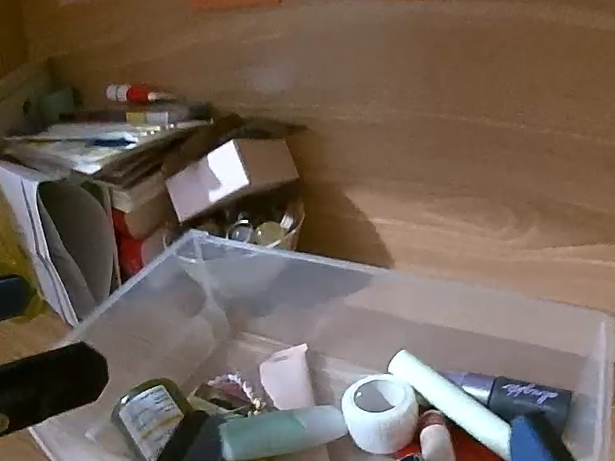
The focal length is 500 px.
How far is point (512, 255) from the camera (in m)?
0.354
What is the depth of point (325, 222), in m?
0.404
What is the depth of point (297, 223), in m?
0.357
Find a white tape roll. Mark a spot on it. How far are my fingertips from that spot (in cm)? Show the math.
Where the fingertips would meet: at (365, 432), depth ≈ 12.9 cm
White tape roll: at (381, 409), depth ≈ 26.1 cm
Ahead = object depth - fingertip depth = 26.1 - 12.9 = 13.2 cm
Right of the fingertips ≈ 0.9 cm
Down from the fingertips ≈ 2.4 cm
Straight-line distance = sqrt(ahead^2 + right^2 + down^2) = sqrt(13.2^2 + 0.9^2 + 2.4^2) = 13.4 cm
